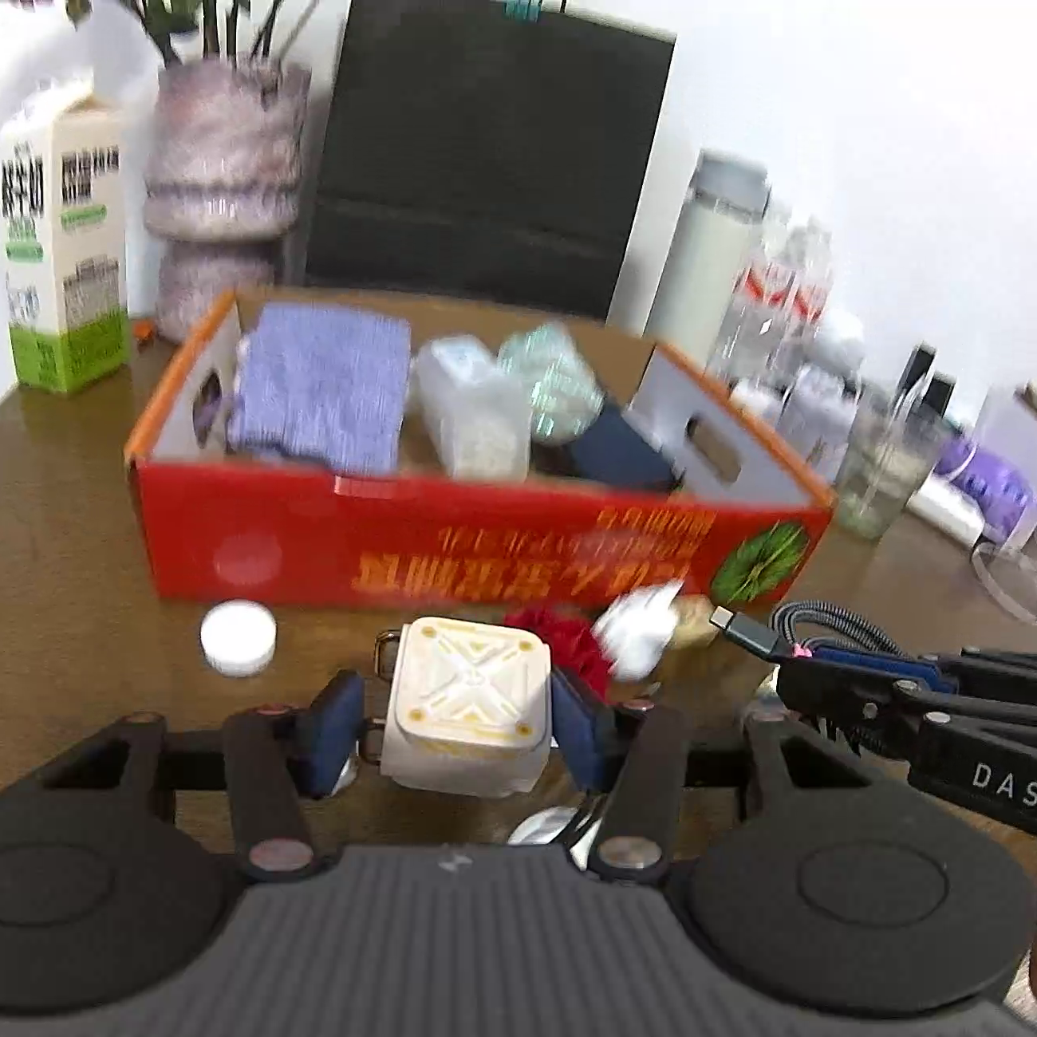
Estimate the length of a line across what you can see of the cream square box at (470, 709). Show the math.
True span ≈ 4.5 cm
Edges: (458, 795), (483, 623)
Span in the image = sqrt((483 - 458)^2 + (795 - 623)^2) = 174 px
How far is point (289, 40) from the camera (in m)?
0.307
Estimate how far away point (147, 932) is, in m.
0.042
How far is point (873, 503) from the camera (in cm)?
39.3
